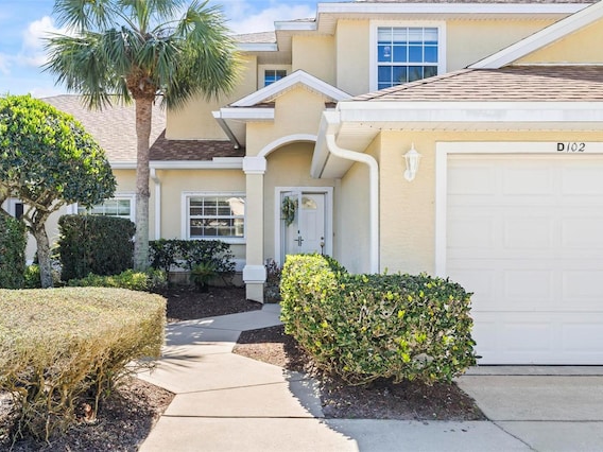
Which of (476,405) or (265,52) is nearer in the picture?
(476,405)

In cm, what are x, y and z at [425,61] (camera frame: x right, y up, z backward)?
(319, 426, -1178)

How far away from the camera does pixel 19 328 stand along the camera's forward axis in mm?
3267

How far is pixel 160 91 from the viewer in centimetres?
1182

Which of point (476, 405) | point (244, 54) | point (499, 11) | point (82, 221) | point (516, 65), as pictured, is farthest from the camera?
point (244, 54)

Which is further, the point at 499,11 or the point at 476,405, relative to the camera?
the point at 499,11

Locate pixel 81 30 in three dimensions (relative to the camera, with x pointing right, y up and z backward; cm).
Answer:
(-482, 428, -1010)

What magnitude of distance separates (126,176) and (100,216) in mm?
3368

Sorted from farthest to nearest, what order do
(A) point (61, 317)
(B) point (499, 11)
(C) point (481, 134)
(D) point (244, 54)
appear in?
(D) point (244, 54), (B) point (499, 11), (C) point (481, 134), (A) point (61, 317)

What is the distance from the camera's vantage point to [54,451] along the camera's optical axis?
137 inches

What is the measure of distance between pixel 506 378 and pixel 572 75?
419cm

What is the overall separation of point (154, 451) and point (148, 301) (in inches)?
55.0

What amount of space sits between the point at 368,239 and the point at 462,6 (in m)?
8.56

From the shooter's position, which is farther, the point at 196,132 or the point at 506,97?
the point at 196,132

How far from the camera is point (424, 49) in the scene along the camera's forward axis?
11839mm

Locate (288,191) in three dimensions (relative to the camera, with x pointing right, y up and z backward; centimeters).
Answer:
(-36, 94, -1248)

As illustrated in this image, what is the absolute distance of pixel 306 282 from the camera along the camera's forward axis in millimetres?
5172

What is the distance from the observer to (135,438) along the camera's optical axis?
383cm

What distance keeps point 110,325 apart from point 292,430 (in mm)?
1790

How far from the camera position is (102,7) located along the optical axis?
994cm

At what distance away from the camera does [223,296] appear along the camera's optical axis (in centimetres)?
1110

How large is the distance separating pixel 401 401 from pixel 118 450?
8.57ft

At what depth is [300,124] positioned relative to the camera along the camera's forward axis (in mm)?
10564
